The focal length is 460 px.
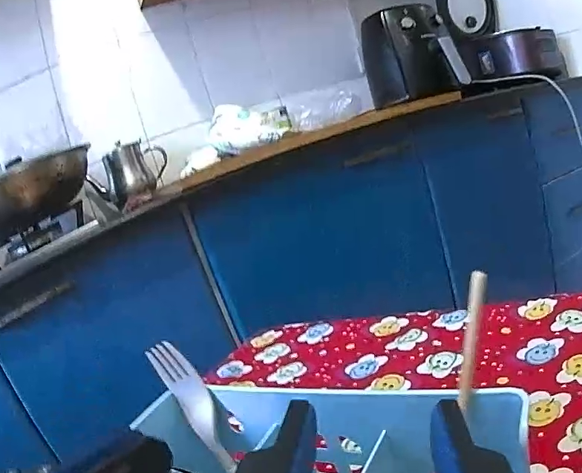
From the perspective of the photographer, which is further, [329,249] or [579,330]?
[329,249]

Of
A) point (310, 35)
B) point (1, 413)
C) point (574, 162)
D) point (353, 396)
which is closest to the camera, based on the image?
point (353, 396)

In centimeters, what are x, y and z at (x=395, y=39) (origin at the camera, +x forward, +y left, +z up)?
(107.8, -24.7, 51.5)

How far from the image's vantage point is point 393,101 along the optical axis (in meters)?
1.165

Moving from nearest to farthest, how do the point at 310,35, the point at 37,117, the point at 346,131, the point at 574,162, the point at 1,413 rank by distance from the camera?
the point at 1,413 < the point at 346,131 < the point at 37,117 < the point at 574,162 < the point at 310,35

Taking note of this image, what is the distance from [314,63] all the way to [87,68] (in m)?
0.664

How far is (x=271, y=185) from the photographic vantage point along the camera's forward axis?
2.483 feet

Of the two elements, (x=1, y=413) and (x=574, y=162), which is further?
(x=574, y=162)

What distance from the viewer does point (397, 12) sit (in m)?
1.075

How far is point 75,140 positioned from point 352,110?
709 millimetres

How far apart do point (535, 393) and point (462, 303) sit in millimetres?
713

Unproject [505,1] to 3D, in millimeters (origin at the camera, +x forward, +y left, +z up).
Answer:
(1300, -691, 847)

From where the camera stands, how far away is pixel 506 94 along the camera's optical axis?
0.974 meters

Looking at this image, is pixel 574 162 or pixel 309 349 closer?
pixel 309 349

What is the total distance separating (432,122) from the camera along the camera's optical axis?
2.914 feet

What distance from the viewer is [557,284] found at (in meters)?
1.115

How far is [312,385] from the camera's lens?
0.409 meters

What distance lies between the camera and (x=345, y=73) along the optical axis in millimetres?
1371

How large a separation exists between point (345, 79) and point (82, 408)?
1.170 meters

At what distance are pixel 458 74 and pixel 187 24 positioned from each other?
744 millimetres

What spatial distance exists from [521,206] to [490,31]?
72.1 cm

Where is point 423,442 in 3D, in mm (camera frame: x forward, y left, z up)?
(178, -56, -90)

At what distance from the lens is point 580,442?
212 millimetres
